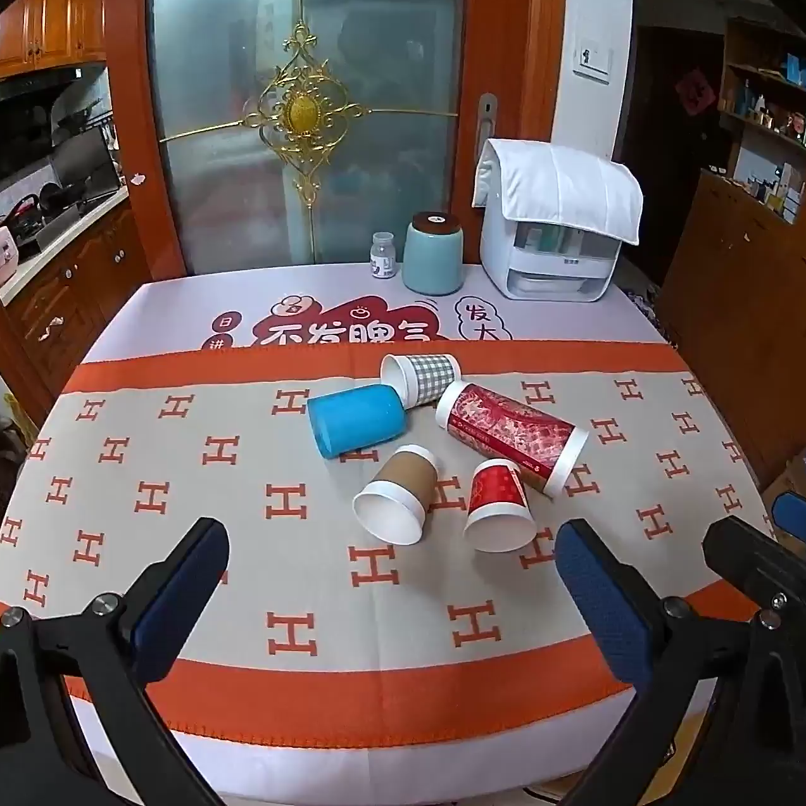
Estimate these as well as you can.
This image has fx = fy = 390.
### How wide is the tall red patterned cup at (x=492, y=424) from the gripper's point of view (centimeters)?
6.8 centimeters

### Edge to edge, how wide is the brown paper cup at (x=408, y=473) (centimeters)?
6.3 centimeters

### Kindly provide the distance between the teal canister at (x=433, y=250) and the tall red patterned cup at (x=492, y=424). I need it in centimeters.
37.8 centimeters

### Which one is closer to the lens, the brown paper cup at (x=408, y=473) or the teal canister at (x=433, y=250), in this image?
the brown paper cup

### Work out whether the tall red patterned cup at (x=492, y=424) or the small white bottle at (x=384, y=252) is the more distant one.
the small white bottle

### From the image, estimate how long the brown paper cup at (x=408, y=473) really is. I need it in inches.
4.2 inches

